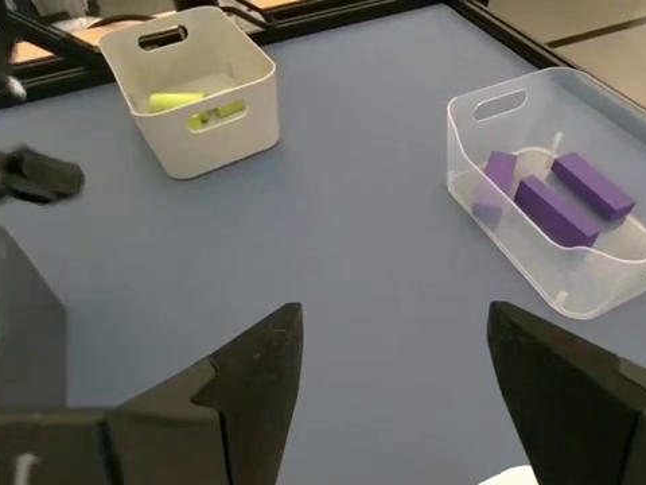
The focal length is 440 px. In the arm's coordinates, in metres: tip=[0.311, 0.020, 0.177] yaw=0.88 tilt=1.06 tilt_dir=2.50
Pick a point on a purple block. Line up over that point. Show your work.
Purple block: at (594, 187)
Going straight down, the gripper lands at: (397, 480)
Offset right in the image ≈ 0.182 m
Offset up in the image ≈ 0.221 m
Image right, in the arm's axes = (cos(yaw), sin(yaw)) = (cos(0.88), sin(0.88)) = (0.637, 0.771)
Image up, in the arm's axes = (-sin(yaw), cos(yaw)) = (-0.771, 0.637)
Move = offset right × image right + offset up × image up = 0.182 × (0.637, 0.771) + 0.221 × (-0.771, 0.637) = (-0.054, 0.281) m
New position = tip + move = (0.311, 0.020) + (-0.054, 0.281) = (0.257, 0.301) m
Length of the move = √((-0.054)² + 0.281²) = 0.286 m
Lined up already (within 0.02 m)? 0.286 ≥ 0.02, so no
